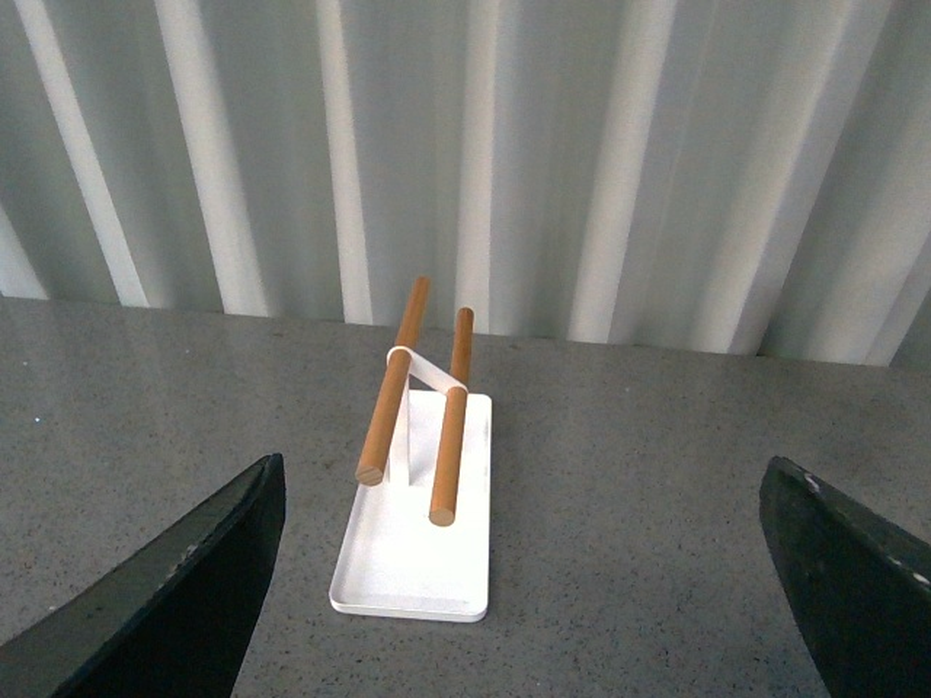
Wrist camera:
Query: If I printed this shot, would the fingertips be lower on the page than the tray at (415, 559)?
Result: no
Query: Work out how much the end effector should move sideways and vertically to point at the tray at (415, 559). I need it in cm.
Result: left: 4.5 centimeters, then down: 27.1 centimeters
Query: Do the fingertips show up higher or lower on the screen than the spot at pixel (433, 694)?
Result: higher
